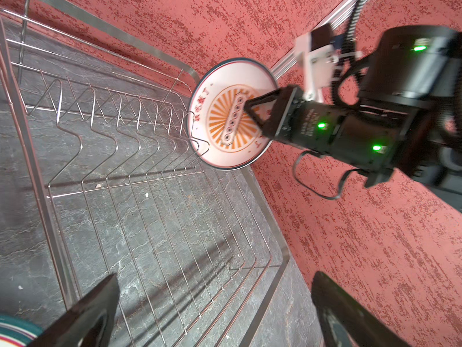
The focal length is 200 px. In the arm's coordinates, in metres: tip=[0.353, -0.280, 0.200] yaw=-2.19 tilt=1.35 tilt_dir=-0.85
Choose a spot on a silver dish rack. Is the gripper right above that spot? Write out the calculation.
Silver dish rack: pixel (151, 217)
Where the gripper would land: (75, 335)
Offset right in the picture ~ 0.045 m
Offset up in the picture ~ 0.143 m
Picture right, in the arm's axes = (cos(yaw), sin(yaw)) = (cos(-2.19), sin(-2.19)) = (-0.580, -0.814)
Picture up, in the arm's axes = (-sin(yaw), cos(yaw)) = (0.814, -0.580)
Move = offset right * picture right + offset up * picture up = 0.045 * (-0.580, -0.814) + 0.143 * (0.814, -0.580) = (0.090, -0.120) m
Goal = tip + move = (0.353, -0.280) + (0.090, -0.120) = (0.443, -0.400) m
Distance to move = sqrt(0.090**2 + (-0.120)**2) = 0.150 m
Lined up (within 0.02 m)? 0.150 >= 0.02, so no
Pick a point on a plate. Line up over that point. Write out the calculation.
Plate: pixel (239, 77)
Where the gripper would land: (75, 335)
Offset right in the picture ~ 0.051 m
Offset up in the picture ~ 0.315 m
Picture right, in the arm's axes = (cos(yaw), sin(yaw)) = (cos(-2.19), sin(-2.19)) = (-0.580, -0.814)
Picture up, in the arm's axes = (-sin(yaw), cos(yaw)) = (0.814, -0.580)
Move = offset right * picture right + offset up * picture up = 0.051 * (-0.580, -0.814) + 0.315 * (0.814, -0.580) = (0.227, -0.224) m
Goal = tip + move = (0.353, -0.280) + (0.227, -0.224) = (0.580, -0.504) m
Distance to move = sqrt(0.227**2 + (-0.224)**2) = 0.319 m
Lined up already (within 0.02 m)? 0.319 >= 0.02, so no
